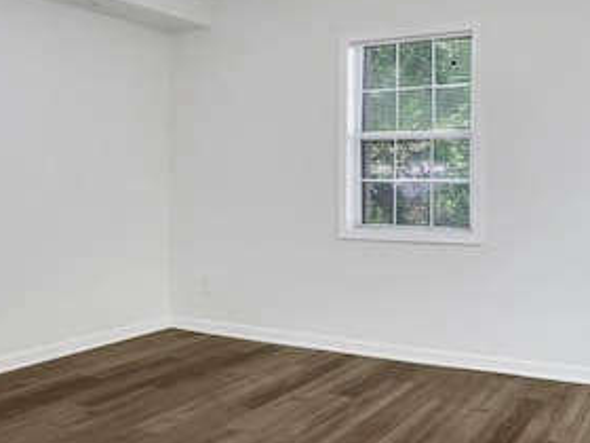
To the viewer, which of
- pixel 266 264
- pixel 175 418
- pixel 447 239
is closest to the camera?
pixel 175 418

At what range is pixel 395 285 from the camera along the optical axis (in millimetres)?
4421

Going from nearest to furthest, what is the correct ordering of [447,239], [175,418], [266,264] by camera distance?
[175,418] → [447,239] → [266,264]

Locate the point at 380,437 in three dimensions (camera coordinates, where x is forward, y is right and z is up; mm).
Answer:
(3111, 408, -996)

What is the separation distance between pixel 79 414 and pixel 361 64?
2796 mm

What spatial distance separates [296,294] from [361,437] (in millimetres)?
1842

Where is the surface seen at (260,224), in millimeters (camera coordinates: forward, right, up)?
(5031, -237, -15)

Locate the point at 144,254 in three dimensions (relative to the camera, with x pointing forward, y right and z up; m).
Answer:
(5.36, -1.14, -0.24)

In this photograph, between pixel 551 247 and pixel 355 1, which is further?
pixel 355 1

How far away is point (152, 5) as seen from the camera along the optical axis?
15.5 feet

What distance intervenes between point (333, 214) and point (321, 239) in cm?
21

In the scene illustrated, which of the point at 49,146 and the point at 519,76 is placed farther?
the point at 49,146

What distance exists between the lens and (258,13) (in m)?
4.96

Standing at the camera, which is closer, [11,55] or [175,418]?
[175,418]

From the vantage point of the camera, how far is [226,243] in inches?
205

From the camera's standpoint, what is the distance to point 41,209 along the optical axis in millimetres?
4609

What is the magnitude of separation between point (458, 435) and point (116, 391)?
1.95 m

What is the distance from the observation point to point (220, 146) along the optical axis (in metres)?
5.20

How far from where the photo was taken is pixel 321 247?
15.5ft

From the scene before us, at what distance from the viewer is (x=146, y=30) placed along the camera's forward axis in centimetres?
526

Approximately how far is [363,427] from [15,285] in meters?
2.49

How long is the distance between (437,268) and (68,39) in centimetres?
294

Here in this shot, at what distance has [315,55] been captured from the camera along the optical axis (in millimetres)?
4702
